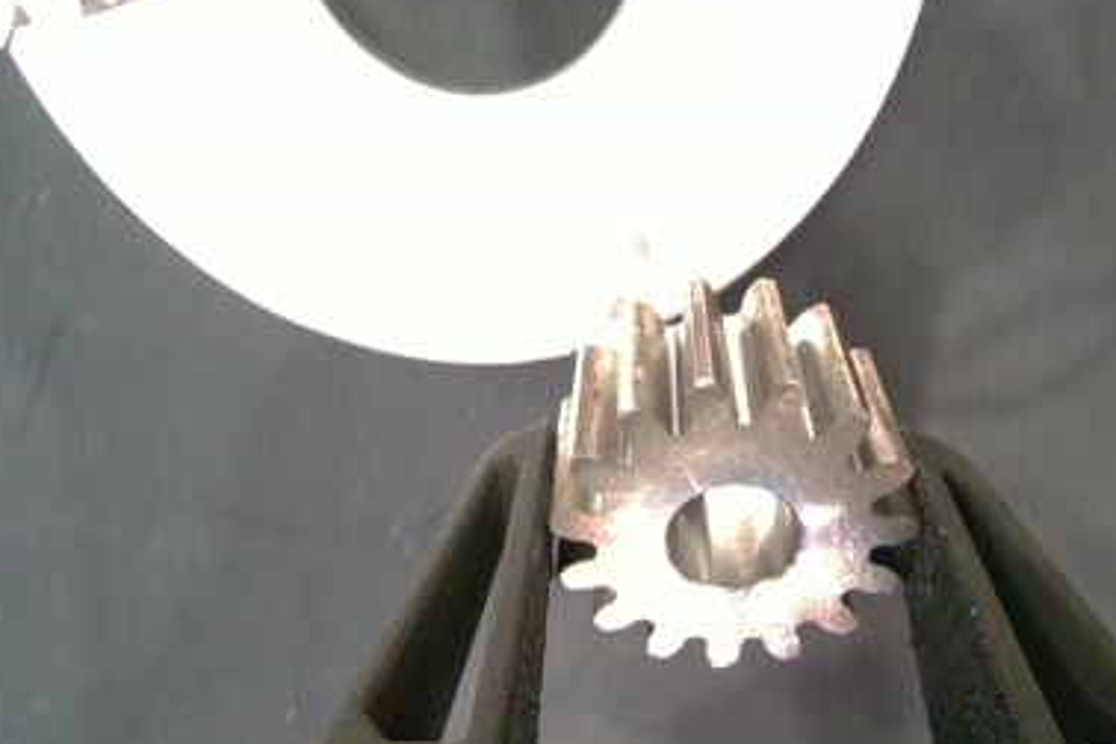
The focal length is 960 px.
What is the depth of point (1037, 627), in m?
0.09
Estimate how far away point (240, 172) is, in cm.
15.4
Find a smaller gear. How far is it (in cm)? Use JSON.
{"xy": [713, 426], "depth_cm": 10.0}
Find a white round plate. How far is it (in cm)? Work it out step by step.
Position in the image: (580, 211)
Opposite edges: (87, 160), (845, 160)
Span in pixels = 845 - 87 = 758 px
Real span ~ 12.3 cm
Distance = focal length * real span / span in pixels = 960 * 12.3 / 758 = 15.6 cm
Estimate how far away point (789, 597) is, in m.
0.11
